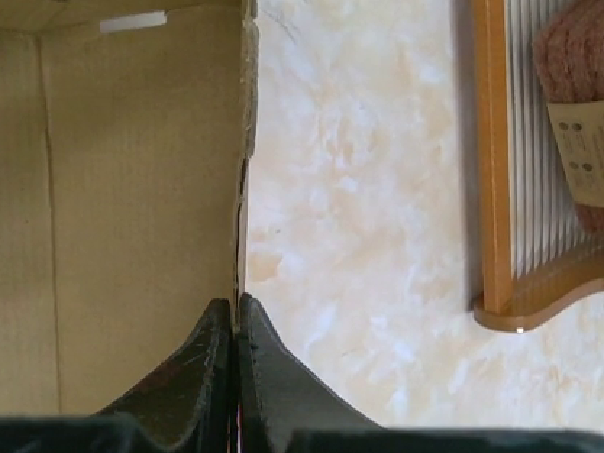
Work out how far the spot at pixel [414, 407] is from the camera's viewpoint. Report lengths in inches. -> Approximately 14.3 in.
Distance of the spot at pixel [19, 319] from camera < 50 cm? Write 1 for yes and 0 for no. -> 1
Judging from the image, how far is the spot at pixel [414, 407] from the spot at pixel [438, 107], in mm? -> Approximately 185 mm.
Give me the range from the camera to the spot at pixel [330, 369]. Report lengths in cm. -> Approximately 31.2 cm.
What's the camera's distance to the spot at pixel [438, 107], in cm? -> Approximately 33.5 cm.
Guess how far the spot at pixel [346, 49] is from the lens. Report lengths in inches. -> Approximately 11.2 in.
